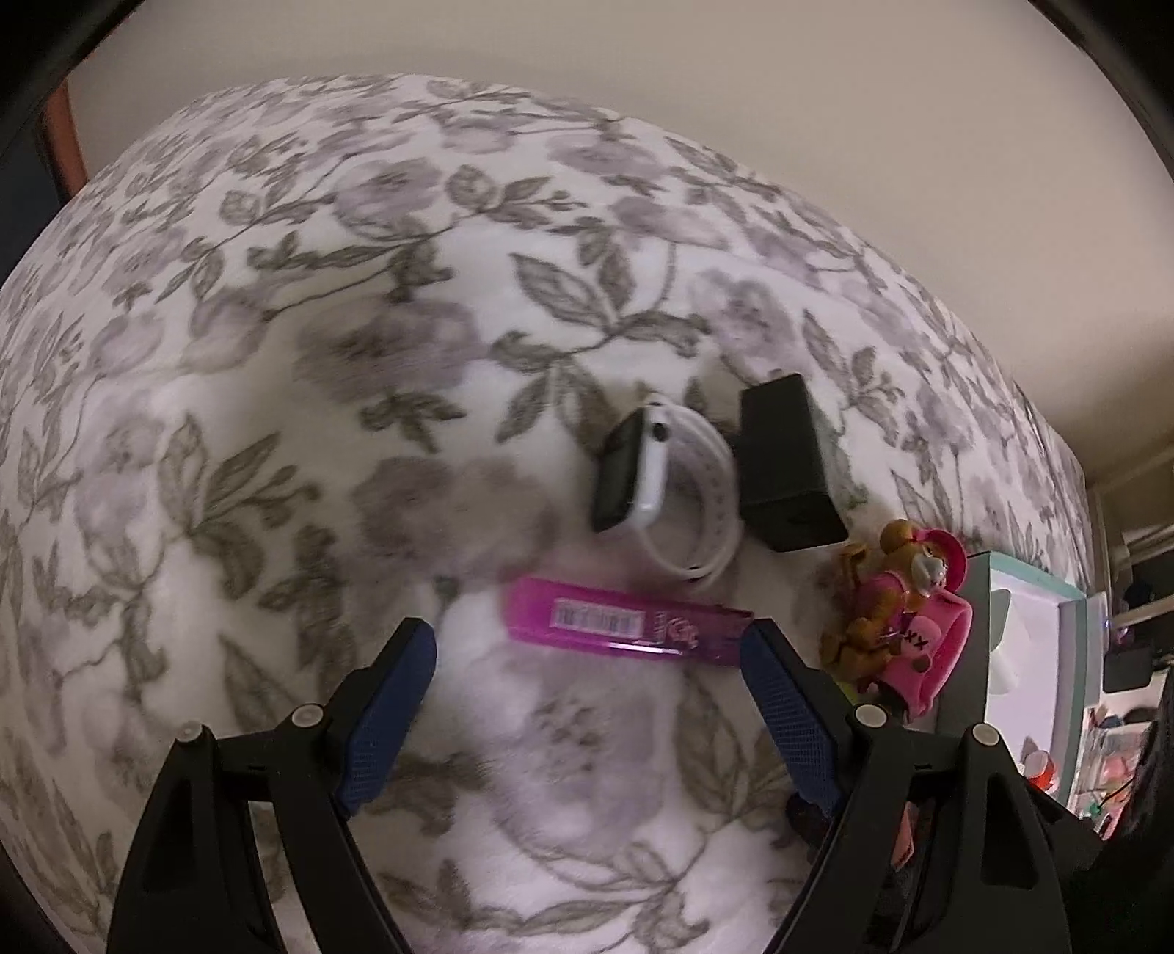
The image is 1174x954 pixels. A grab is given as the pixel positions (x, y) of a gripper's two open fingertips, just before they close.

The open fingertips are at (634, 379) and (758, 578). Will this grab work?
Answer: Yes

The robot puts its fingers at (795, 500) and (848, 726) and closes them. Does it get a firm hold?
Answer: No

